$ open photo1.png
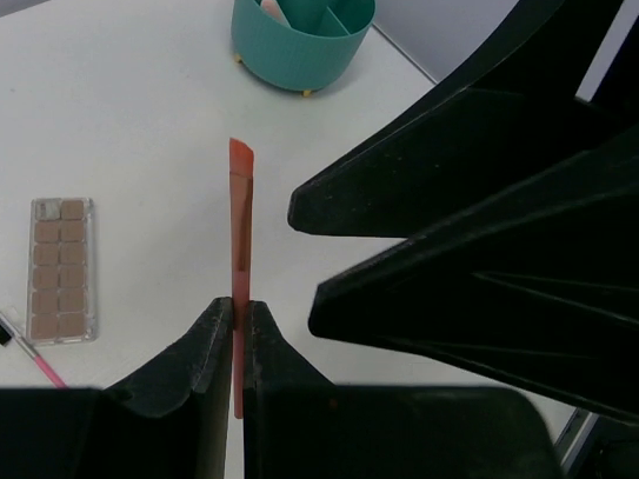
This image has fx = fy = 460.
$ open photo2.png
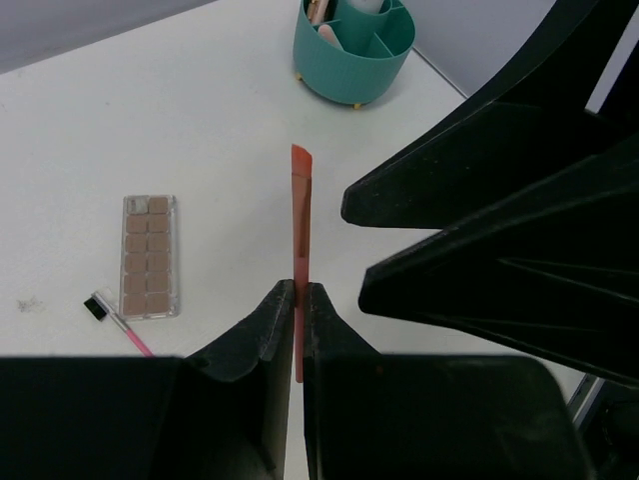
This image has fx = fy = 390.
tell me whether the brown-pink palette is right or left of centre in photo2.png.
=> left
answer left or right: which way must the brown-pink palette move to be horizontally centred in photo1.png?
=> right
